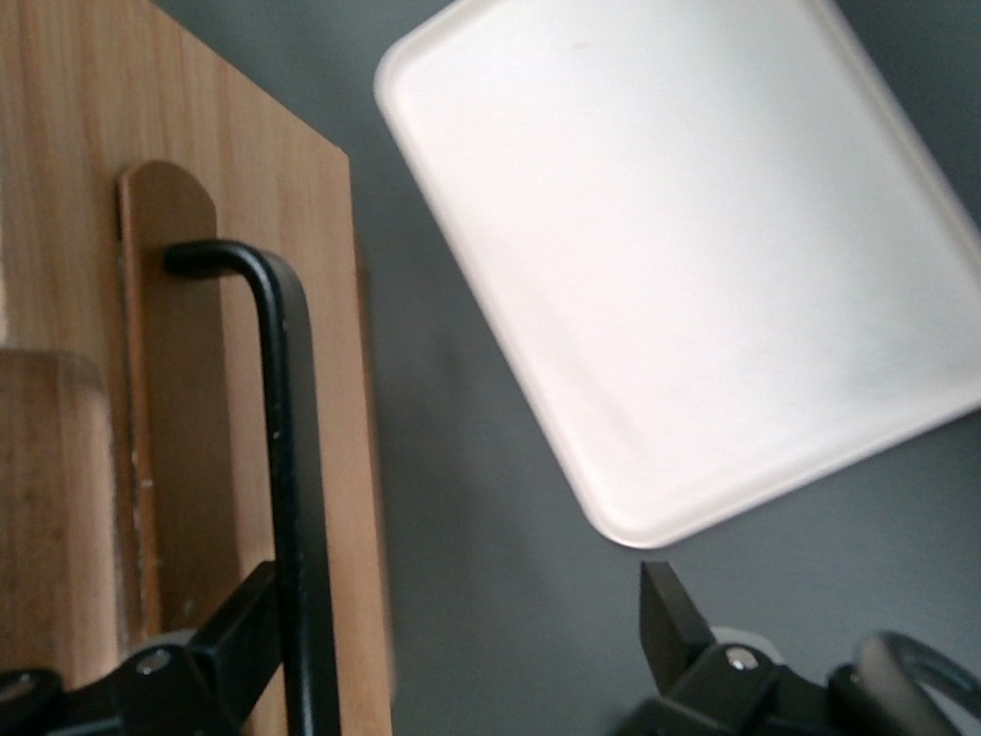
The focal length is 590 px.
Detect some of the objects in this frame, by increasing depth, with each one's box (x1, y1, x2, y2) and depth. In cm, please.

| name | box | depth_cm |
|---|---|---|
| wooden cabinet door | [0, 0, 391, 734] | 14.5 |
| white plastic tray | [377, 0, 981, 547] | 37.2 |

